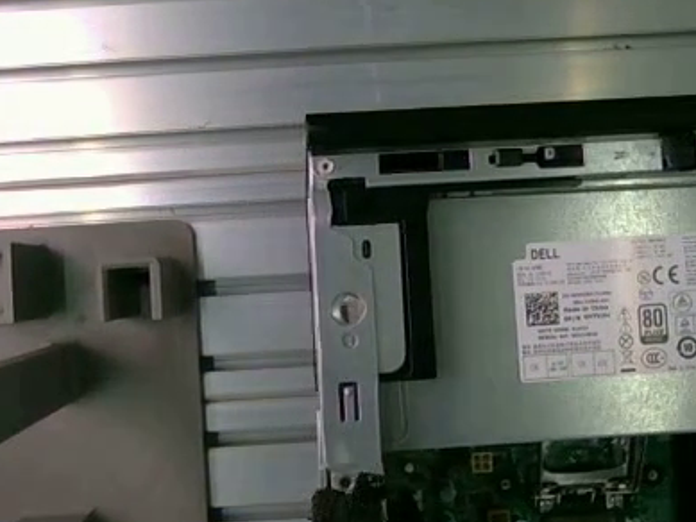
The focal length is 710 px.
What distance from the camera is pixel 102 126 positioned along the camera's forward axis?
0.370 metres

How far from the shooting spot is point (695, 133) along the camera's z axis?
0.215m

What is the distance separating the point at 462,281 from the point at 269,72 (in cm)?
20.4

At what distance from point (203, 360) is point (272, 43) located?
17.3 cm

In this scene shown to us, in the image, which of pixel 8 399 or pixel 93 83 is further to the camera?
pixel 93 83

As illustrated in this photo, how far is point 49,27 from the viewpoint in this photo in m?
0.369

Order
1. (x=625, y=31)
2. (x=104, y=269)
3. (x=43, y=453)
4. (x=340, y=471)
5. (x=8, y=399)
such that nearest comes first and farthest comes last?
(x=340, y=471) → (x=8, y=399) → (x=104, y=269) → (x=43, y=453) → (x=625, y=31)

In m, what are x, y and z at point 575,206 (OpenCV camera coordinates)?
(0.070, -0.017, 0.222)

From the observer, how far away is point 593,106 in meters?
0.211

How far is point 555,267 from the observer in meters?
0.222

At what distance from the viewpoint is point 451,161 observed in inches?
8.29

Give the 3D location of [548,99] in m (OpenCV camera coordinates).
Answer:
(0.107, -0.087, 0.384)

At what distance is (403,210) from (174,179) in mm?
199

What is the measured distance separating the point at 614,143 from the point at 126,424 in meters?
0.274

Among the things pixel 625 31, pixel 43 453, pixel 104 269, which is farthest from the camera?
pixel 625 31

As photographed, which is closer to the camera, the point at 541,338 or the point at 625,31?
the point at 541,338

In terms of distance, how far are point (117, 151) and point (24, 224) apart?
64 mm

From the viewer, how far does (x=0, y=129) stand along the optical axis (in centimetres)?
36.7

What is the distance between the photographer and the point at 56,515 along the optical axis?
361 millimetres

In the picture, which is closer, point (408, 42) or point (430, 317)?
point (430, 317)

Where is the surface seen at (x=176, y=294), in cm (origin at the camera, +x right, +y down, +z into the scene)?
(-8.7, 1.7, 35.6)

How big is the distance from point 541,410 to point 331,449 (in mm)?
67

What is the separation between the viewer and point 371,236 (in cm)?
20.6
